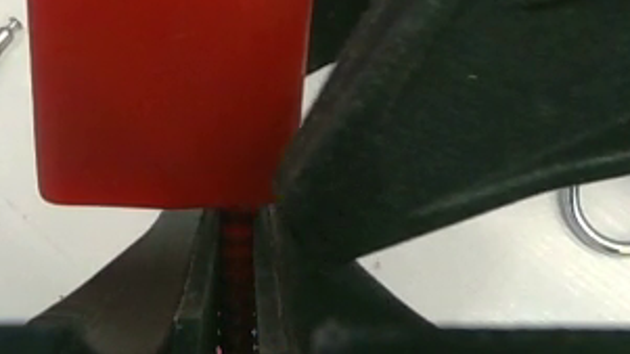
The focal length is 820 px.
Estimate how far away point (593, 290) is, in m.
0.394
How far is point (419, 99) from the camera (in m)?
0.080
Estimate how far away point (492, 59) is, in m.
0.080
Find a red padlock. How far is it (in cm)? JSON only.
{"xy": [170, 59], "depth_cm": 9.3}
